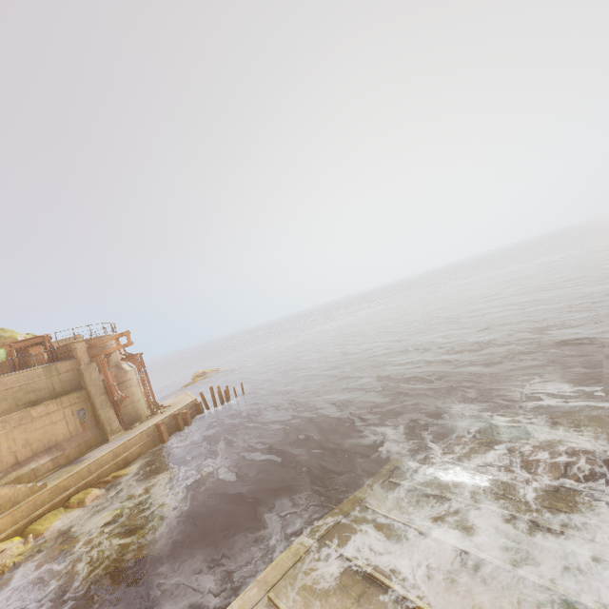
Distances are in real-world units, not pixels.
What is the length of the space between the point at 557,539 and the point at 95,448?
22.8 m

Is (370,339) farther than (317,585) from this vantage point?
Yes

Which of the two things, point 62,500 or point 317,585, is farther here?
point 62,500

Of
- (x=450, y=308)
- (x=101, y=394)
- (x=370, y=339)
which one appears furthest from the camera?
(x=450, y=308)

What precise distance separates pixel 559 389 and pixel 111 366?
27116 mm

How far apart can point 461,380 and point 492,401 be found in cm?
362

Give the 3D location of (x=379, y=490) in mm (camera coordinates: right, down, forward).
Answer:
(2319, 5775, 9453)

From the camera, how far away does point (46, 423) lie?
1756cm

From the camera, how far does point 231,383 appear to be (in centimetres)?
4234

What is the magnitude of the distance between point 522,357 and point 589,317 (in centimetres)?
835

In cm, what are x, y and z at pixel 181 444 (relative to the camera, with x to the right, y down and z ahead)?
(-913, 1040, 2256)

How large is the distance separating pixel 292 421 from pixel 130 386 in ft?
41.9

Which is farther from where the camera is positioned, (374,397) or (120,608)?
(374,397)

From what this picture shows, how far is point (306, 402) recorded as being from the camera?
23203 millimetres

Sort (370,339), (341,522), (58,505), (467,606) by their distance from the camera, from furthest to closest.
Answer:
(370,339)
(58,505)
(341,522)
(467,606)

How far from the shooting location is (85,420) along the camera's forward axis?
1928 cm

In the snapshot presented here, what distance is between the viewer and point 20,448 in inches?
637

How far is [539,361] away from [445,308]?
3184cm

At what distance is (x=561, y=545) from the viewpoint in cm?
609

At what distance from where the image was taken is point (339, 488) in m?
11.5

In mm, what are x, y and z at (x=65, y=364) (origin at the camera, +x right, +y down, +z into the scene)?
(-15461, 3904, 19672)

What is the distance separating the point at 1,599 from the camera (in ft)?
33.0

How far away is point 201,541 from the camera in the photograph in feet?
35.0
